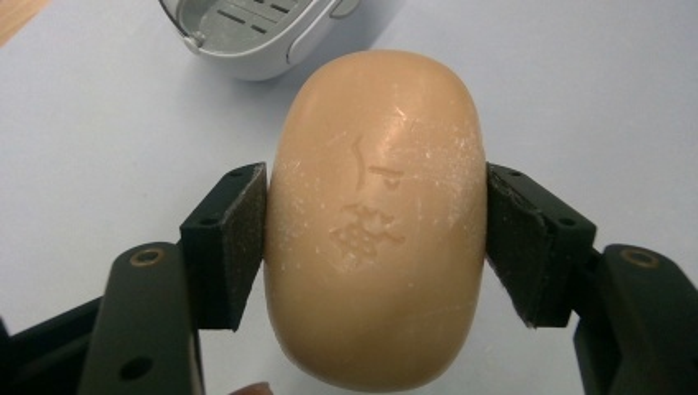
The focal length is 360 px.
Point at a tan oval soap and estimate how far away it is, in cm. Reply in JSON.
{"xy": [374, 250], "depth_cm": 7.6}
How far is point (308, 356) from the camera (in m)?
0.082
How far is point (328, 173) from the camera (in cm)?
8.1
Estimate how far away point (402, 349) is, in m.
0.079
